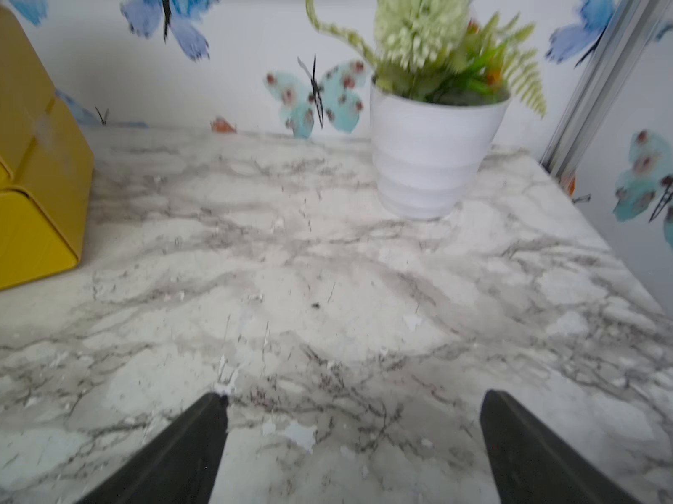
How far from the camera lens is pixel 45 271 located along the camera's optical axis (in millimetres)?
238

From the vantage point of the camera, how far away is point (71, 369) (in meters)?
0.195

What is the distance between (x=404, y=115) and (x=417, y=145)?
0.085ft

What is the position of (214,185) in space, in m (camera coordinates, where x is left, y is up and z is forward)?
(0.150, 0.077, 0.355)

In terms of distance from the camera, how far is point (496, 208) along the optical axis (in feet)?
1.076

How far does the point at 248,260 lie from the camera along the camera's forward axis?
0.265 meters

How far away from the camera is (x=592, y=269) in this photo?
0.261 m

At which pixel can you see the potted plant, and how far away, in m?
[436,151], 0.242 m

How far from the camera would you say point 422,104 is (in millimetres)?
219

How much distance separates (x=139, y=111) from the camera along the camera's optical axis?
45.9 centimetres

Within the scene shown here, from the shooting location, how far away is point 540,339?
210 mm

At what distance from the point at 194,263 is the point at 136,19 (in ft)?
1.144

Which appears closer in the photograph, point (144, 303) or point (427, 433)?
point (427, 433)

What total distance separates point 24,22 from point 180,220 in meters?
0.373

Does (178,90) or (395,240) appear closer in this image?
(395,240)

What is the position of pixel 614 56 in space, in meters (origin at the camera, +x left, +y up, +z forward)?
(-0.354, 0.233, 0.343)

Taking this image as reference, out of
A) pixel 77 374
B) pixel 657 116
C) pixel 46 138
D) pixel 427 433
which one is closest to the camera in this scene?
pixel 427 433

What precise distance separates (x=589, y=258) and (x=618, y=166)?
0.573 feet
